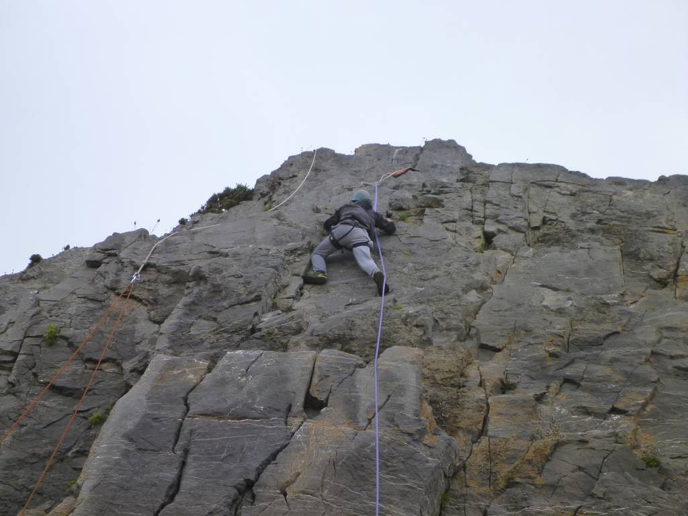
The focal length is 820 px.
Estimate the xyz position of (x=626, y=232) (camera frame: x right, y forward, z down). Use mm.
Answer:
(5709, 16500, -509)

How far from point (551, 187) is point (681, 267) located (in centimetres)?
397

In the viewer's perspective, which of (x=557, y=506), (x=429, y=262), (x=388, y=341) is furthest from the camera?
(x=429, y=262)

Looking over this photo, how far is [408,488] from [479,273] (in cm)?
610

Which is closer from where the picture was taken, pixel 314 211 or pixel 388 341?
pixel 388 341

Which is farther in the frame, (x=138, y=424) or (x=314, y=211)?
(x=314, y=211)

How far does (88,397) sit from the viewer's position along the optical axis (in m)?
13.8

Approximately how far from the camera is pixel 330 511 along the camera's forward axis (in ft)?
32.7

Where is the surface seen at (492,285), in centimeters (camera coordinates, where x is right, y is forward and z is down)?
(277, 1526, 51)

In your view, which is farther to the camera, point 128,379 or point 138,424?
point 128,379

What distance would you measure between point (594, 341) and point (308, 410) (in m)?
4.92

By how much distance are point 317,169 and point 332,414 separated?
33.2 feet

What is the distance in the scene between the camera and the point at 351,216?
16.3 meters

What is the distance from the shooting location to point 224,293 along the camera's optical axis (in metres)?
14.6

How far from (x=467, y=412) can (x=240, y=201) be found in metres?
9.93

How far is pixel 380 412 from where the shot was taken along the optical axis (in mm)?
11188

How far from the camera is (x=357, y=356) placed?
12602 millimetres

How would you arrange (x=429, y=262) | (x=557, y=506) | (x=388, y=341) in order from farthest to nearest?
(x=429, y=262) > (x=388, y=341) > (x=557, y=506)

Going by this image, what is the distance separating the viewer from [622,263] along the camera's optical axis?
15703 millimetres

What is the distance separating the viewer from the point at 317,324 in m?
13.9

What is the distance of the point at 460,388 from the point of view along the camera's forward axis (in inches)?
488

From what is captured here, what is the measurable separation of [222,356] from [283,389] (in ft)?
5.21

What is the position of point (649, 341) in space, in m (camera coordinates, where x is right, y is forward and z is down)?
(4.84, 12.95, 1.33)
